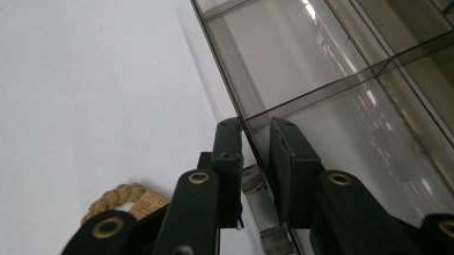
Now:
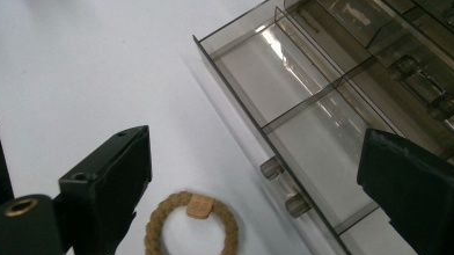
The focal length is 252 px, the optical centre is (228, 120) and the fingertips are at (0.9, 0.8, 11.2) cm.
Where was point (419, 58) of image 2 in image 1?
out of view
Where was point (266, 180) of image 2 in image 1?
[243, 193]
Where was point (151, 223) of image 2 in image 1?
[88, 216]
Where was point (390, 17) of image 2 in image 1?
out of view
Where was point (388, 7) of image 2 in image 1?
out of view
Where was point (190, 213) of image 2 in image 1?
[134, 214]
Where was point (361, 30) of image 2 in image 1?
out of view
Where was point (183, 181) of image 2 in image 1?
[143, 170]
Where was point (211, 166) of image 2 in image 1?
[180, 156]
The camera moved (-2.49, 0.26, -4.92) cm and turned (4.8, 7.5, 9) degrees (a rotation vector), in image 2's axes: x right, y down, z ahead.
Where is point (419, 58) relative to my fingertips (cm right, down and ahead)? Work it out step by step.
Match in image 1: out of view, so can't triangulate
Depth by eye ≈ 12.2 cm
Right of the camera ≈ 9.4 cm
Down from the camera ≈ -3.0 cm
Offset = (right, down, depth) - fingertips = (9.4, -3.0, 12.2) - (0.9, 0.8, 11.2) = (8.5, -3.8, 1.0) cm
If I closed now, would that point be between the fingertips? no
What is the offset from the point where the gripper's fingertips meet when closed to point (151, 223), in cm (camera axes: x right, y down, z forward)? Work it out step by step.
Match in image 1: (88, 216)
Lens distortion: small
With the camera's turn undone = (88, 216) rotated by (-4.8, -7.5, -9) degrees = (55, 277)
Disparity in x = 55 - 151 = -96 px
Pixels from centre = 55 - 228 = -173 px
Depth = (focal length × move right - pixels from centre × move ahead) / disparity = (252 × (-2.49) - (-173) × (-4.92)) / (-96) = (-627.48 - 851.16) / (-96) = -1478.64 / (-96) = 15.4 cm
Right of the camera = (x - centre x) × depth / focal length = (151 - 228) × 15.4 / 252 = -4.7 cm
Down from the camera = (y - centre y) × depth / focal length = (223 - 120) × 15.4 / 252 = 6.3 cm
Offset = (right, down, depth) - fingertips = (-4.7, 6.3, 15.4) - (0.9, 0.8, 11.2) = (-5.6, 5.5, 4.2) cm
If I closed now, would that point be between the fingertips? no
